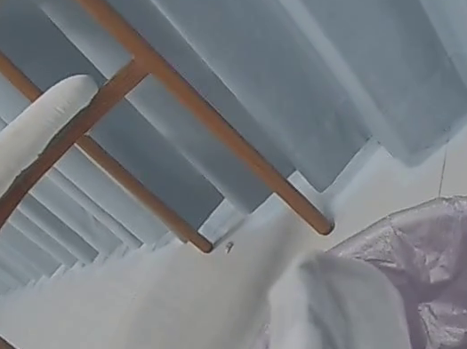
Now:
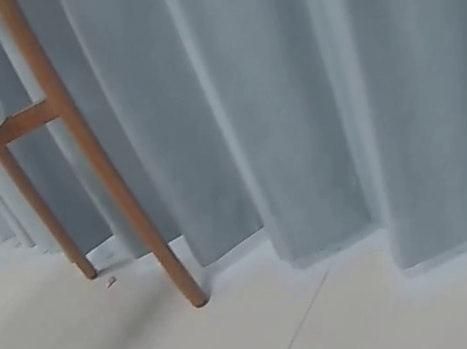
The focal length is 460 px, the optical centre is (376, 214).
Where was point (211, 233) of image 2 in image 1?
[321, 157]
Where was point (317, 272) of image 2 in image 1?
[434, 162]
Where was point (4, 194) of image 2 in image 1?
[102, 201]
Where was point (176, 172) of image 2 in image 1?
[273, 106]
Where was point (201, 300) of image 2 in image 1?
[327, 227]
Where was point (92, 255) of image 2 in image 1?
[204, 229]
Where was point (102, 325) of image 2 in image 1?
[234, 285]
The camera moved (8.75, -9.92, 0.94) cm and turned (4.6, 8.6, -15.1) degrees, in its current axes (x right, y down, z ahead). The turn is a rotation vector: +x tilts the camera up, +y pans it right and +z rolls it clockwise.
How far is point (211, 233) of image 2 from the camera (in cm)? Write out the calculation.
Match in image 1: (321, 157)
Lens distortion: too large to triangulate
Depth by eye ≈ 74.7 cm
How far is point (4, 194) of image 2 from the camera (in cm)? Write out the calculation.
Match in image 1: (102, 201)
Lens distortion: too large to triangulate
Depth by eye ≈ 88.1 cm
